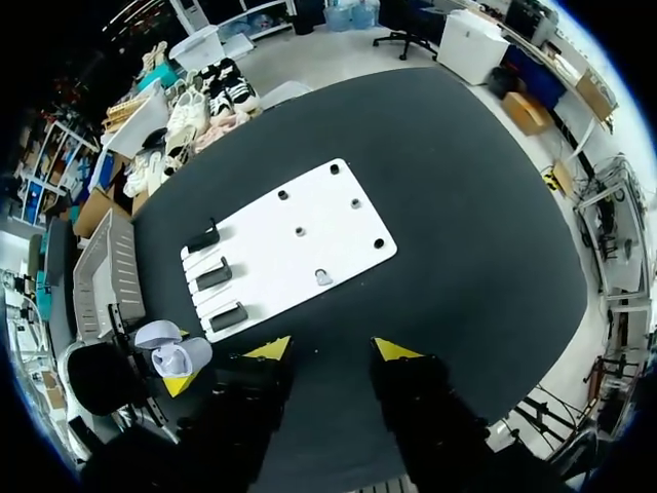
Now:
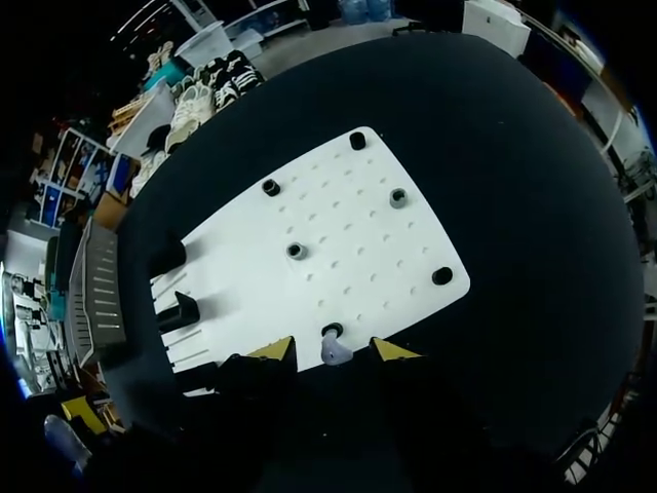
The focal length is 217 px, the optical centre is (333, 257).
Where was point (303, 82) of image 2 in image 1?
[298, 117]
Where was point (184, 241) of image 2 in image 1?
[218, 226]
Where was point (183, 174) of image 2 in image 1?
[206, 178]
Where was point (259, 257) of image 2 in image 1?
[276, 235]
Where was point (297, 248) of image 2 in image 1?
[300, 229]
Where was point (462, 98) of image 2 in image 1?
[407, 134]
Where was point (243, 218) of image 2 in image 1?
[264, 212]
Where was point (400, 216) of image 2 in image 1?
[356, 212]
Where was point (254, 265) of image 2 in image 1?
[272, 240]
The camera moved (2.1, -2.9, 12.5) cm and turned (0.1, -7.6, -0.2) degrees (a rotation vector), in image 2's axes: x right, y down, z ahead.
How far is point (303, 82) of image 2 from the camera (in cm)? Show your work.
In image 1: (298, 117)
Lens distortion: too large to triangulate
Depth ≈ 20.4 cm
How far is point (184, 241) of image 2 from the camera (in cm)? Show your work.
In image 1: (218, 226)
Lens distortion: too large to triangulate
Depth ≈ 19.1 cm
